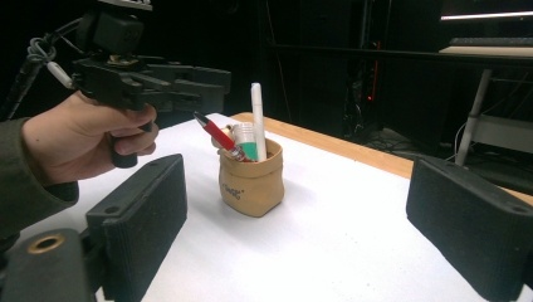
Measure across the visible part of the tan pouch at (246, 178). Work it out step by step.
Real span ≈ 7.8 cm
Endpoints: (219, 179), (281, 177)
Apparent span = √((281 - 219)² + (179 - 177)²) = 62 px
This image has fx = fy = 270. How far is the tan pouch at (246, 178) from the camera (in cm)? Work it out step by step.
Distance = focal length · real span / apparent span = 270 · 7.8 / 62 = 34.0 cm
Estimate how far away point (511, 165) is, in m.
1.729
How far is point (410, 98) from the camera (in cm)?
180.0
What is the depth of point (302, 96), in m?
1.620
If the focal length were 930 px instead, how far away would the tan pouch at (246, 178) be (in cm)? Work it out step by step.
Distance = focal length · real span / apparent span = 930 · 7.8 / 62 = 117.0 cm
